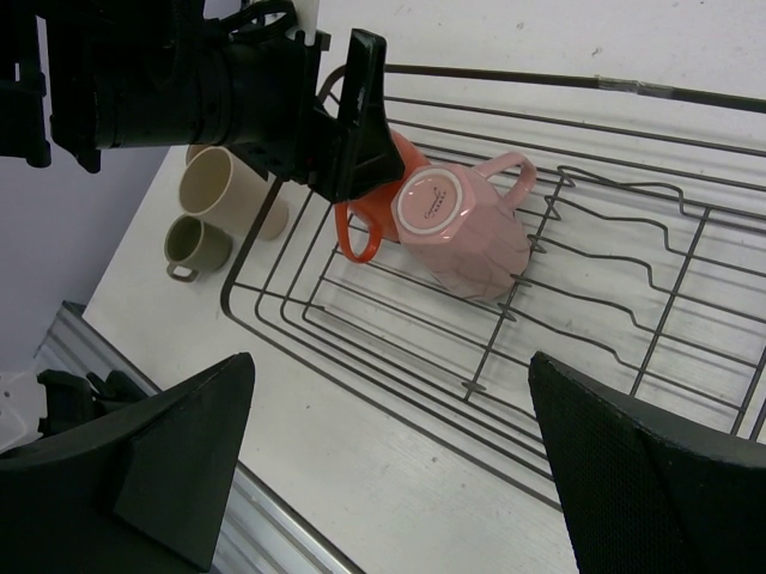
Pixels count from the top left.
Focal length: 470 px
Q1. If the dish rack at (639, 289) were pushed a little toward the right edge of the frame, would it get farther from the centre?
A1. Yes.

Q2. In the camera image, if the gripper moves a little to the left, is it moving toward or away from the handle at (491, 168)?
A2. Away from.

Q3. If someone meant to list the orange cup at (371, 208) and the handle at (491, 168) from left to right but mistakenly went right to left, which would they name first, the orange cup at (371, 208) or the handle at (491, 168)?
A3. The handle.

